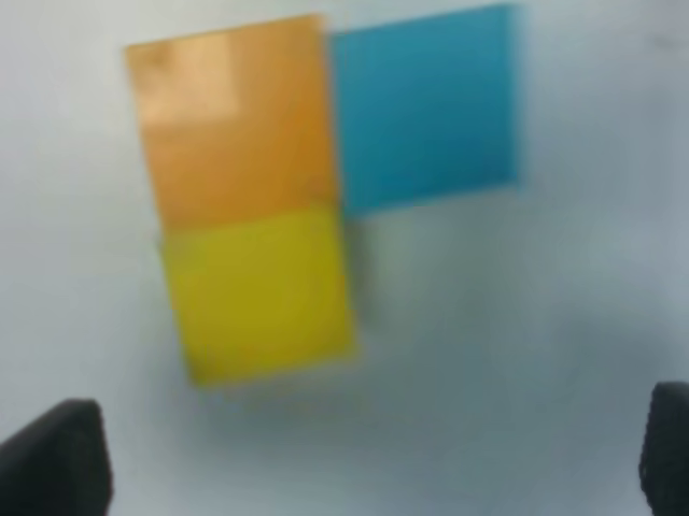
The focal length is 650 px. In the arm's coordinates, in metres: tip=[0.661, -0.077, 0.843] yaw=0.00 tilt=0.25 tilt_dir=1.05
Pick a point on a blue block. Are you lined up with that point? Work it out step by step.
Blue block: pixel (424, 86)
Where the gripper would land: (317, 323)
Offset right in the image: about 0.029 m
Offset up in the image: about 0.066 m
Image right, in the arm's axes = (cos(yaw), sin(yaw)) = (cos(0.00), sin(0.00)) = (1.000, 0.000)
Image up, in the arm's axes = (-sin(yaw), cos(yaw)) = (0.000, 1.000)
Move = offset right * image right + offset up * image up = 0.029 * (1.000, 0.000) + 0.066 * (0.000, 1.000) = (0.029, 0.066) m
Goal = tip + move = (0.661, -0.077) + (0.029, 0.066) = (0.690, -0.011) m
Length of the move = sqrt(0.029^2 + 0.066^2) = 0.072 m
Lined up (within 0.02 m)? 0.072 >= 0.02, so no
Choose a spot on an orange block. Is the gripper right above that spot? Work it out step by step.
Orange block: pixel (233, 102)
Where the gripper would land: (317, 323)
Offset right in the image: about -0.022 m
Offset up in the image: about 0.060 m
Image right, in the arm's axes = (cos(yaw), sin(yaw)) = (cos(0.00), sin(0.00)) = (1.000, 0.000)
Image up, in the arm's axes = (-sin(yaw), cos(yaw)) = (0.000, 1.000)
Move = offset right * image right + offset up * image up = -0.022 * (1.000, 0.000) + 0.060 * (0.000, 1.000) = (-0.022, 0.060) m
Goal = tip + move = (0.661, -0.077) + (-0.022, 0.060) = (0.639, -0.017) m
Length of the move = sqrt((-0.022)^2 + 0.060^2) = 0.064 m
Lined up (within 0.02 m)? 0.064 >= 0.02, so no
